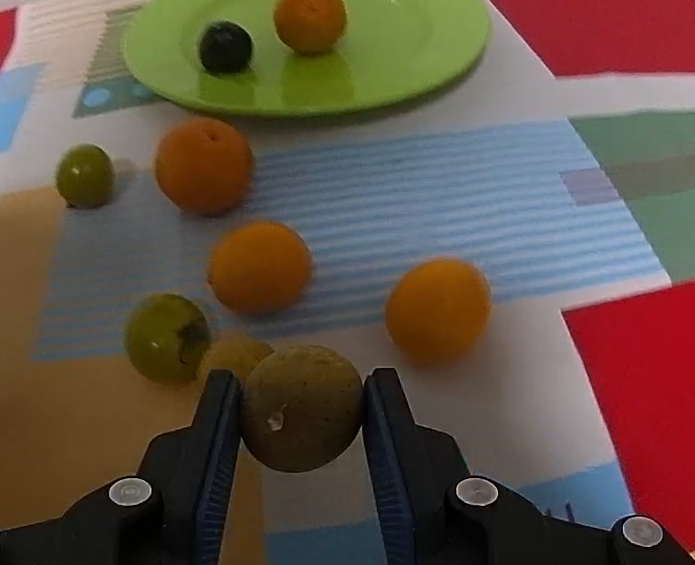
Operator: Determine whether the brownish-yellow fruit at x=303, y=408 is positioned at a distance of less than 2 inches from the camera. (Y/N)
Robot: N
Operator: Who's farther from the camera here, the spot at pixel x=680, y=31 or the spot at pixel x=341, y=24?
Robot: the spot at pixel x=680, y=31
Operator: How far away from the viewer does the spot at pixel x=334, y=455 sit, in inches?
Robot: about 4.4 inches
Operator: Looking at this photo, would you say the spot at pixel x=266, y=98 is nearer to the camera than the spot at pixel x=619, y=464? (Y/N)
Robot: N
Operator: Please report the distance between the lens and the spot at pixel x=610, y=253. Measure in inches.
Robot: about 8.3 inches
